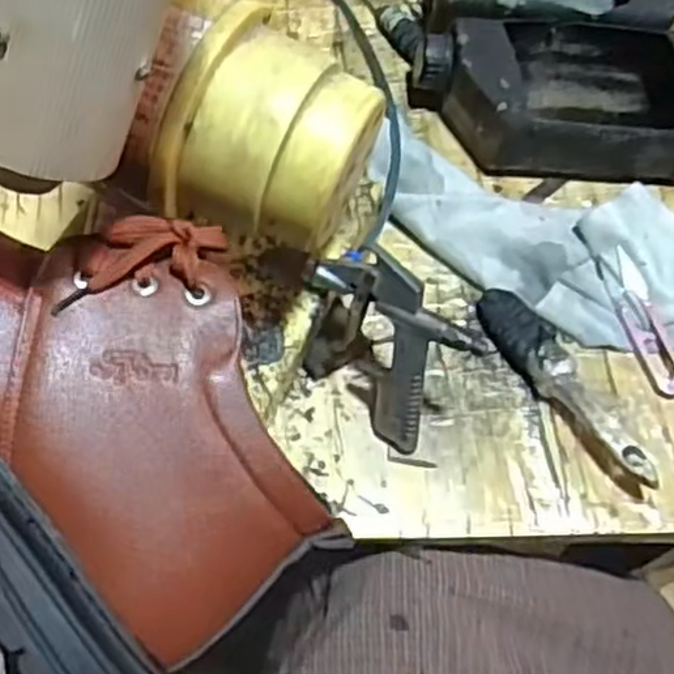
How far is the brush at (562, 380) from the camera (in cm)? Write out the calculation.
Opposite edges: (487, 289), (645, 486)
True size parallel to the image plane ~ 16.0 cm
Size in pixels = sqrt((645 - 487)**2 + (486 - 289)**2) = 253 px
Focal length ~ 840 px
Depth = focal length * true size / size in pixels = 840 * 16.0 / 253 = 53.1 cm
